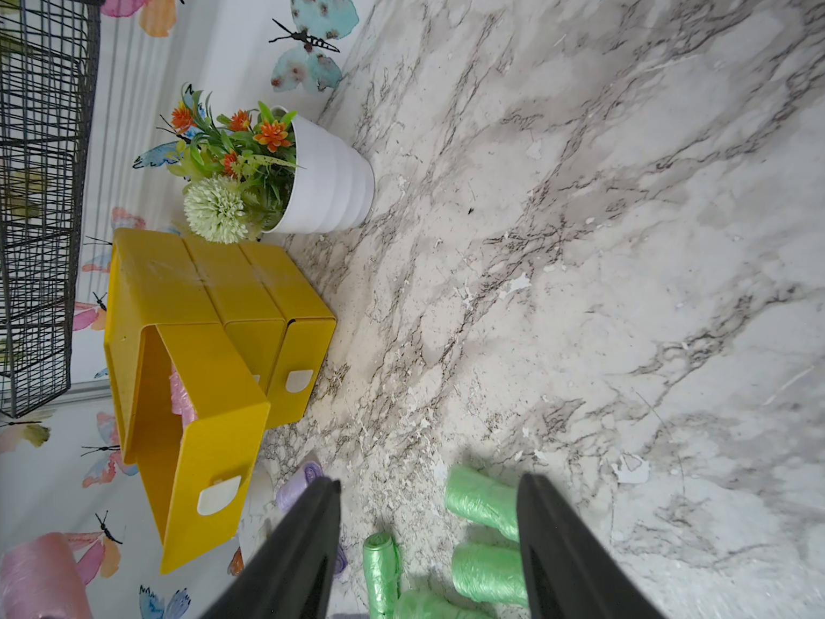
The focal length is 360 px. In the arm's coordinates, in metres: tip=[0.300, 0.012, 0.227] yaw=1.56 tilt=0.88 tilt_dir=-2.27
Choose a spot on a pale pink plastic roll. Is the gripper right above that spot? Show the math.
Pale pink plastic roll: pixel (41, 590)
Going straight down, the gripper lands at: (635, 383)
Gap right in the picture ≈ -0.320 m
Gap up in the picture ≈ -0.144 m
Picture right, in the arm's axes = (cos(yaw), sin(yaw)) = (cos(1.56), sin(1.56)) = (0.011, 1.000)
Picture up, in the arm's axes = (-sin(yaw), cos(yaw)) = (-1.000, 0.011)
Move = gap right × picture right + gap up × picture up = -0.320 × (0.011, 1.000) + (-0.144) × (-1.000, 0.011) = (0.140, -0.322) m
Target = tip + move = (0.300, 0.012) + (0.140, -0.322) = (0.440, -0.310) m
Length of the move = √(0.140² + (-0.322)²) = 0.351 m
Lined up (within 0.02 m)? 0.351 ≥ 0.02, so no
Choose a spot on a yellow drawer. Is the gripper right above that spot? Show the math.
Yellow drawer: pixel (195, 463)
Going straight down, the gripper lands at: (635, 383)
Gap right in the picture ≈ -0.284 m
Gap up in the picture ≈ -0.073 m
Picture right, in the arm's axes = (cos(yaw), sin(yaw)) = (cos(1.56), sin(1.56)) = (0.011, 1.000)
Picture up, in the arm's axes = (-sin(yaw), cos(yaw)) = (-1.000, 0.011)
Move = gap right × picture right + gap up × picture up = -0.284 × (0.011, 1.000) + (-0.073) × (-1.000, 0.011) = (0.070, -0.285) m
Target = tip + move = (0.300, 0.012) + (0.070, -0.285) = (0.370, -0.273) m
Length of the move = √(0.070² + (-0.285)²) = 0.293 m
Lined up (within 0.02 m)? 0.293 ≥ 0.02, so no
